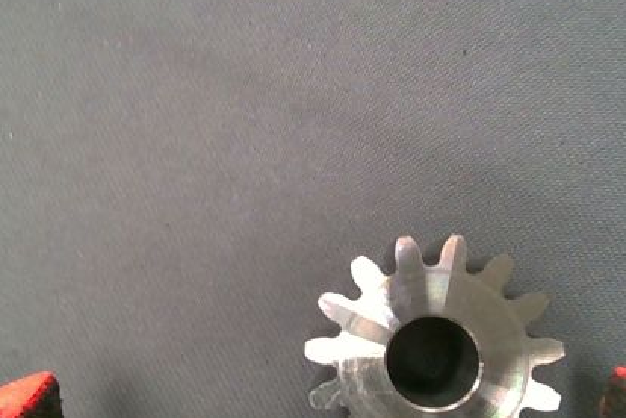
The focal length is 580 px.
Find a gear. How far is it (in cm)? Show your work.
Position in the image: (434, 358)
Opposite edges: (335, 366), (558, 360)
Size in pixels = sqrt((558 - 335)^2 + (366 - 360)^2) = 223 px
True size: about 3.8 cm
Distance from the camera = focal length * true size / size in pixels = 580 * 3.8 / 223 = 9.9 cm
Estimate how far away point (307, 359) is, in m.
0.116
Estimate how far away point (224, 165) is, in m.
0.122
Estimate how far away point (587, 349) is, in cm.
11.2
